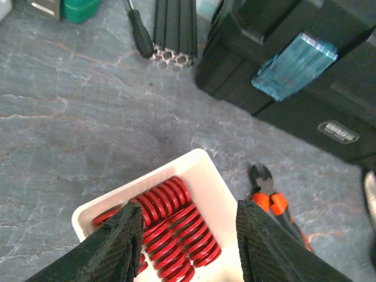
**Euclidean distance, fingertips → the small white tray @ 218,186?**
4 inches

